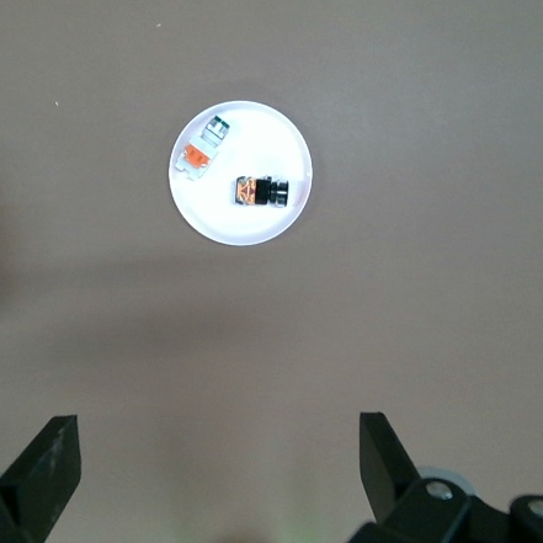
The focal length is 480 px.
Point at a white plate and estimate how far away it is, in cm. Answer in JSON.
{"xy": [262, 145], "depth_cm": 62.5}
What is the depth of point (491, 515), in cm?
10.3
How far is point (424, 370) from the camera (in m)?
0.667
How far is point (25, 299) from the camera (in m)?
0.664
